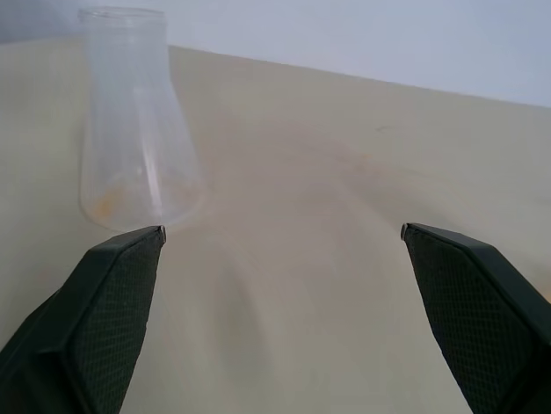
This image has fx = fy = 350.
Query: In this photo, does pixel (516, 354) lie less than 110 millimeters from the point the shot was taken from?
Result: Yes.
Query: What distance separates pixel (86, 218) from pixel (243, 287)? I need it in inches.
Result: 5.1 inches.
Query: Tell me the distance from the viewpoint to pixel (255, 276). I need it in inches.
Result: 8.4 inches.
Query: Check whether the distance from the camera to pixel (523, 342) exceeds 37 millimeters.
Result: Yes.
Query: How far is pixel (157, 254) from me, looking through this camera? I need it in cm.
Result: 9.9 centimeters.
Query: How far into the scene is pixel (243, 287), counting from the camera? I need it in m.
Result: 0.205 meters.
